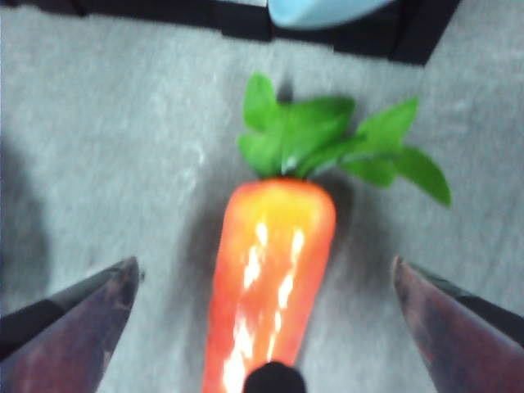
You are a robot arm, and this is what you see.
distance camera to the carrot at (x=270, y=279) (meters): 0.12
